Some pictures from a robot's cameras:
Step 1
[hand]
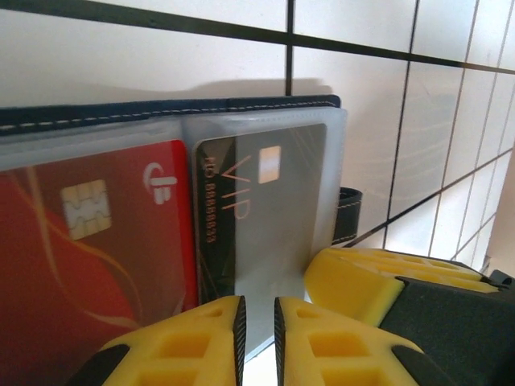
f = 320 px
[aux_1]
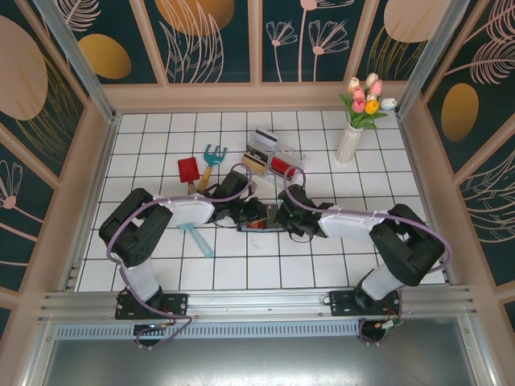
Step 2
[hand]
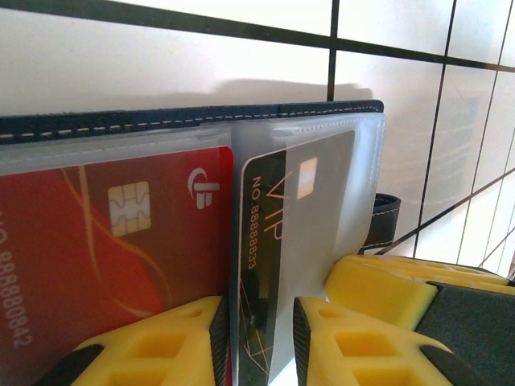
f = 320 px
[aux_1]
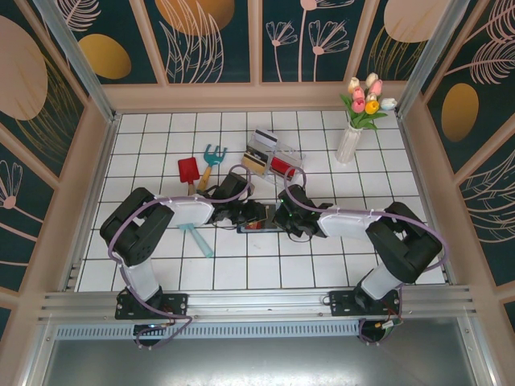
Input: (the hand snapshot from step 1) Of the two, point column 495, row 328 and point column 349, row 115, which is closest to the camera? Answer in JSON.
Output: {"result": "point column 495, row 328"}
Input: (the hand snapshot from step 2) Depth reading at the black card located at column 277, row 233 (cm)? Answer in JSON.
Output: {"result_cm": 8.6}
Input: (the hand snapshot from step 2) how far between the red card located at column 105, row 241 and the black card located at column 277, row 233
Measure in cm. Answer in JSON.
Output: {"result_cm": 4.3}
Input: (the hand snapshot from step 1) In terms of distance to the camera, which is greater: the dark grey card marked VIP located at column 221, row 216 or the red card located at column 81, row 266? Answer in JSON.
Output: {"result": "dark grey card marked VIP"}
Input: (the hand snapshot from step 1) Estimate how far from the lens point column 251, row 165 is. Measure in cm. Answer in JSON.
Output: {"result_cm": 9.1}
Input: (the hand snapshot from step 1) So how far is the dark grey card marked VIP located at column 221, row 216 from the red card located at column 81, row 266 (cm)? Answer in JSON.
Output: {"result_cm": 3.6}
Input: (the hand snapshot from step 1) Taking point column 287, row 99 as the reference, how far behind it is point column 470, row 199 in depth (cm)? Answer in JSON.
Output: {"result_cm": 24.6}
